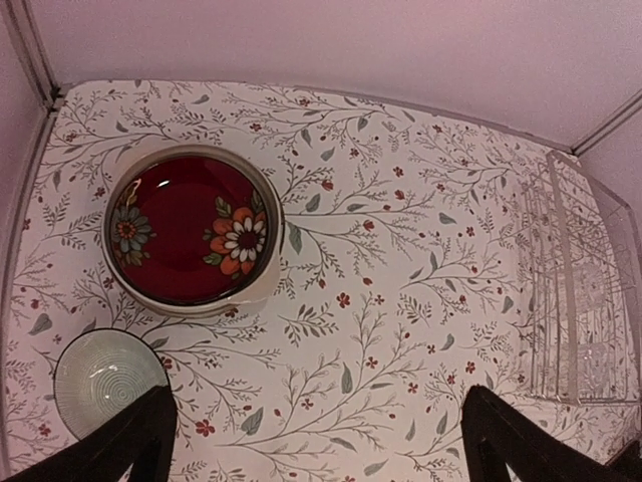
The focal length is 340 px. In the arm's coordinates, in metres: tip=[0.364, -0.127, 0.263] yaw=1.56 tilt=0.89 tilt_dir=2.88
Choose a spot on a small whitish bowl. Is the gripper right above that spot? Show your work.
Small whitish bowl: pixel (107, 367)
Spot straight below the gripper: (245, 384)
Error right in the picture ~ -0.141 m
Error up in the picture ~ 0.003 m
Picture right, in the arm's axes = (cos(yaw), sin(yaw)) = (cos(1.56), sin(1.56)) = (0.011, 1.000)
Picture up, in the arm's axes = (-sin(yaw), cos(yaw)) = (-1.000, 0.011)
Move = error right * picture right + error up * picture up = -0.141 * (0.011, 1.000) + 0.003 * (-1.000, 0.011) = (-0.005, -0.141) m
New position = tip + move = (0.364, -0.127) + (-0.005, -0.141) = (0.359, -0.268) m
Length of the move = sqrt((-0.005)**2 + (-0.141)**2) = 0.141 m
Lined up (within 0.02 m)? 0.141 >= 0.02, so no
